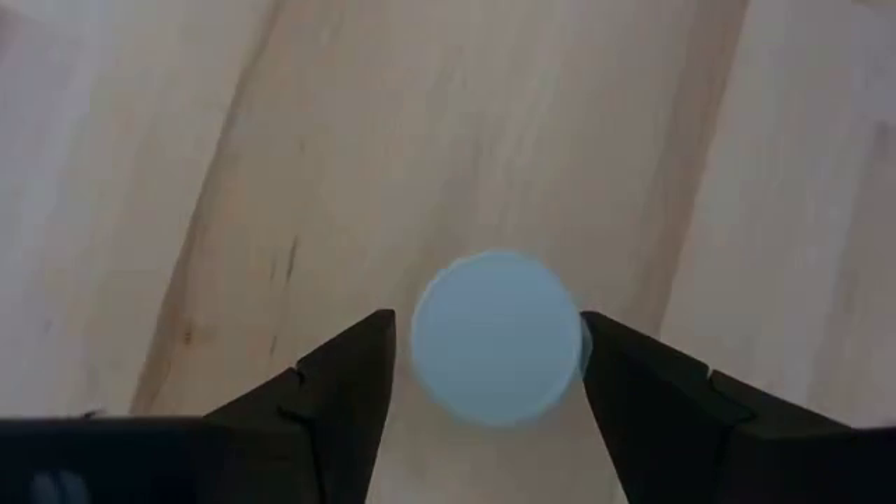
- Could you estimate how far the round white cap is from the camera?
A. 2 centimeters
B. 4 centimeters
C. 7 centimeters
D. 3 centimeters
- C
